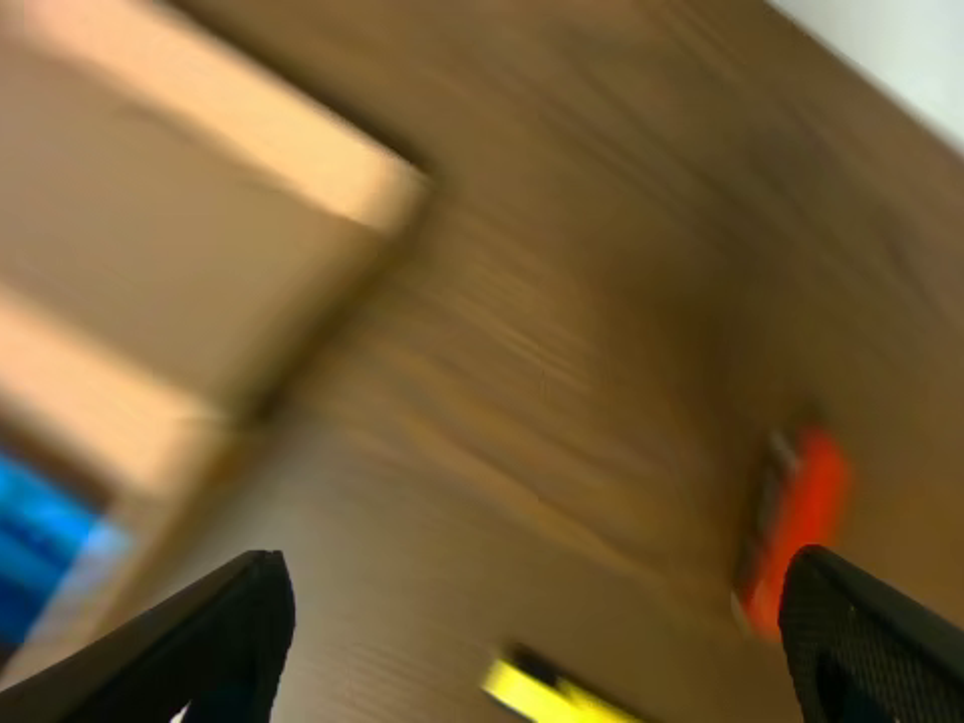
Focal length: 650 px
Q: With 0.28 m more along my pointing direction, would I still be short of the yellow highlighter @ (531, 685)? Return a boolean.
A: false
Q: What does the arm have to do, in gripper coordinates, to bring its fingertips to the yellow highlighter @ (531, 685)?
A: left by 0.002 m / down by 0.202 m / forward by 0.147 m
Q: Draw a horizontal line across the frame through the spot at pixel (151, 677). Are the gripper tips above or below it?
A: above
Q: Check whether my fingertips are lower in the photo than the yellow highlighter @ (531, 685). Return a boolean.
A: false
